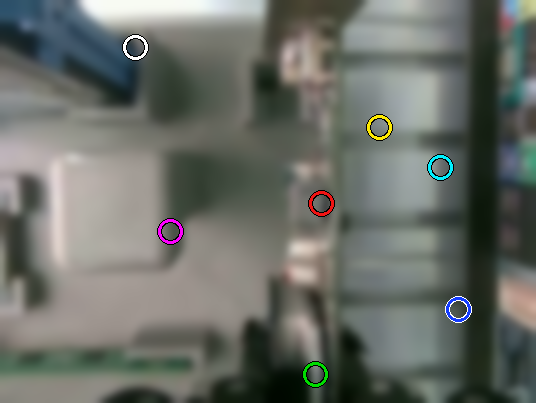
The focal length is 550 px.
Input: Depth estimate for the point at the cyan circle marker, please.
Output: 276 mm
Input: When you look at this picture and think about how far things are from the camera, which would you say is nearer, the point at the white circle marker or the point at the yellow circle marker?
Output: the point at the white circle marker
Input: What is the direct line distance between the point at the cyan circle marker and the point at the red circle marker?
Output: 159 mm
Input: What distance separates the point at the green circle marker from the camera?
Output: 120 mm
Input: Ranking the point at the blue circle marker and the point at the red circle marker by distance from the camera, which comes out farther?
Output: the point at the blue circle marker
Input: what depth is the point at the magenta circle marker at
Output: 130 mm
